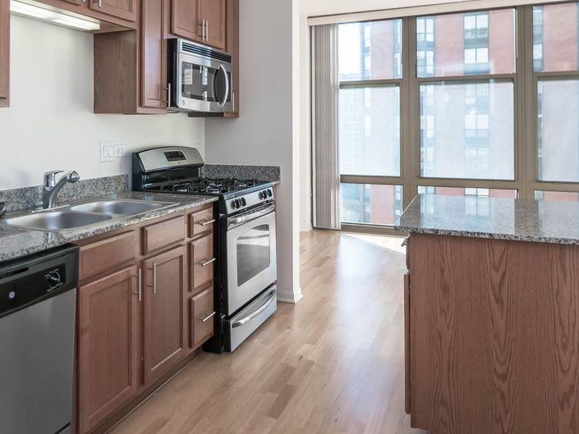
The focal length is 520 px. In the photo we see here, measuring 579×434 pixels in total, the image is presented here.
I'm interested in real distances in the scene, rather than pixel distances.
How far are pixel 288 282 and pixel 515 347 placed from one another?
6.81 ft

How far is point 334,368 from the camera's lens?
3016 mm

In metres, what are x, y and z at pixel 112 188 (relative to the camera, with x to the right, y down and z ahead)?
(-1.09, -0.18, 3.08)

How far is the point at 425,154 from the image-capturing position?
6.24 metres

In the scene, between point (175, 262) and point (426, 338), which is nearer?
point (426, 338)

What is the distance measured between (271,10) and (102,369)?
279 centimetres

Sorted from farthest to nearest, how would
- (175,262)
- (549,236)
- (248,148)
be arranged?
(248,148) > (175,262) > (549,236)

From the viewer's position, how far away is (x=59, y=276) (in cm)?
178

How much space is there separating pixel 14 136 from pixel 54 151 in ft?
0.96

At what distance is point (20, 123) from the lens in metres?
2.39

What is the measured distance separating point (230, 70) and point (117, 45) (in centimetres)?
111

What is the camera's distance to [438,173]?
6236mm

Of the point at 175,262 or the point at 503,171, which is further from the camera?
the point at 503,171

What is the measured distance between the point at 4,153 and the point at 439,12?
4966 millimetres

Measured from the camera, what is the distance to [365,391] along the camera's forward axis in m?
2.80

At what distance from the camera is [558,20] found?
223 inches

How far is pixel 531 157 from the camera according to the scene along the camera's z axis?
593 cm

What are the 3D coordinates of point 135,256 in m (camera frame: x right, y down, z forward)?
(-0.69, 0.17, 2.30)

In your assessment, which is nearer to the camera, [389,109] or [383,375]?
[383,375]

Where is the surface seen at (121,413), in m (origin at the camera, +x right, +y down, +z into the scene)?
(-0.77, 0.87, 2.42)

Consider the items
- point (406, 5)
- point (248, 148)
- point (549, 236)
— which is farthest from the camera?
point (406, 5)

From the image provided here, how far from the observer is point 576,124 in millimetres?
5798

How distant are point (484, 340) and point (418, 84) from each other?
178 inches
